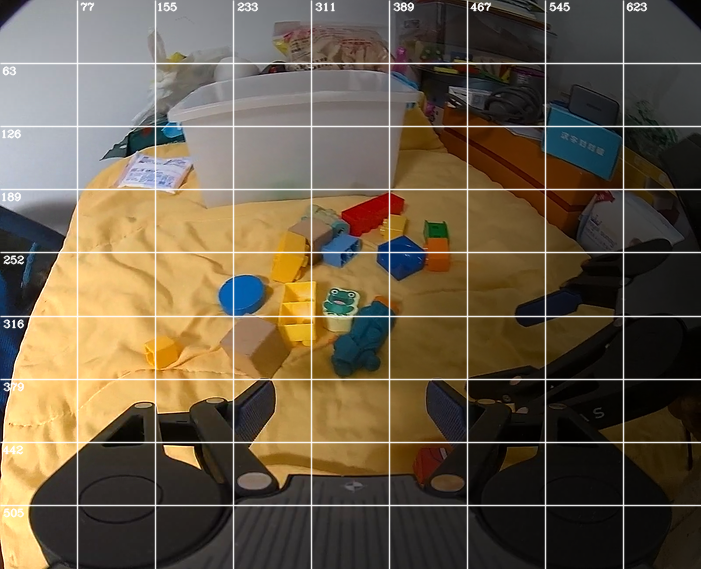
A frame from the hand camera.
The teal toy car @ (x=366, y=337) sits 8.4 inches from the camera.
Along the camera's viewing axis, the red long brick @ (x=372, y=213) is 12.6 inches out.
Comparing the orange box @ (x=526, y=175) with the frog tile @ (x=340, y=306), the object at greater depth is the orange box.
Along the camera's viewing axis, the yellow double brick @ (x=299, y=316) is 9.0 inches out.
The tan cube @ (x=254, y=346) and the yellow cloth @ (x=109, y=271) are 7.9 inches apart.
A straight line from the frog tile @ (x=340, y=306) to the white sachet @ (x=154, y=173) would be 15.2 inches long.
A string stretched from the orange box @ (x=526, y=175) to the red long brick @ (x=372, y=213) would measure 9.4 inches.
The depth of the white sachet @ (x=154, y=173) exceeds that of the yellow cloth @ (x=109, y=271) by 5.4 inches.
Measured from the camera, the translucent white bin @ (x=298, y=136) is 12.2 inches away.
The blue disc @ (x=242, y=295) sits 9.8 inches from the camera.
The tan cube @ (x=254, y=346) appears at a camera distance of 7.4 inches.
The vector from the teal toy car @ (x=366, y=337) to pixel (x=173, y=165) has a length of 16.5 inches.
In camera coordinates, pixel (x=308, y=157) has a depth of 13.1 inches.
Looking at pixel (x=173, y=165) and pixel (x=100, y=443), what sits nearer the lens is pixel (x=100, y=443).
